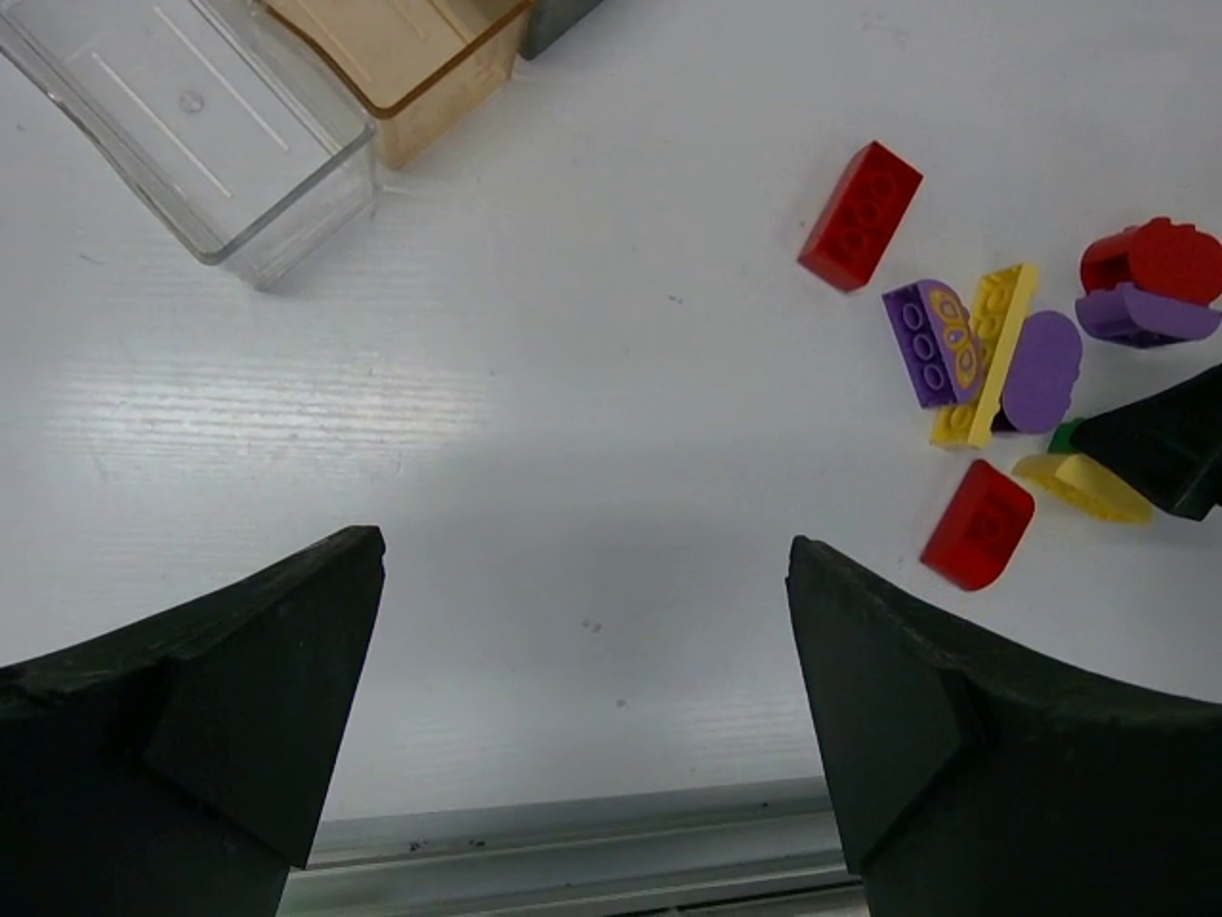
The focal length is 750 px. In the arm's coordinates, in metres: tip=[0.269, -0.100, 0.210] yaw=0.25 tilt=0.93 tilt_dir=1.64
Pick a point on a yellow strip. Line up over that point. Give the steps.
Yellow strip: pixel (1075, 478)
Going straight down, the gripper lands at: (499, 513)
Error right in the image ~ 0.284 m
Error up in the image ~ 0.018 m
Image right, in the arm's axes = (cos(yaw), sin(yaw)) = (cos(0.25), sin(0.25)) = (0.969, 0.247)
Image up, in the arm's axes = (-sin(yaw), cos(yaw)) = (-0.247, 0.969)
Move = error right * image right + error up * image up = 0.284 * (0.969, 0.247) + 0.018 * (-0.247, 0.969) = (0.271, 0.088) m
Goal = tip + move = (0.269, -0.100) + (0.271, 0.088) = (0.540, -0.012) m
Length of the move = sqrt(0.271**2 + 0.088**2) = 0.285 m
Lined up before the move (within 0.02 m)? 0.285 >= 0.02, so no
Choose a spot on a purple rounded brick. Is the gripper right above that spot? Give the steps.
Purple rounded brick: pixel (1127, 316)
Going straight down, the gripper lands at: (499, 513)
Error right in the image ~ 0.316 m
Error up in the image ~ 0.102 m
Image right, in the arm's axes = (cos(yaw), sin(yaw)) = (cos(0.25), sin(0.25)) = (0.969, 0.247)
Image up, in the arm's axes = (-sin(yaw), cos(yaw)) = (-0.247, 0.969)
Move = error right * image right + error up * image up = 0.316 * (0.969, 0.247) + 0.102 * (-0.247, 0.969) = (0.281, 0.177) m
Goal = tip + move = (0.269, -0.100) + (0.281, 0.177) = (0.550, 0.077) m
Length of the move = sqrt(0.281**2 + 0.177**2) = 0.332 m
Lined up (within 0.02 m)? 0.332 >= 0.02, so no
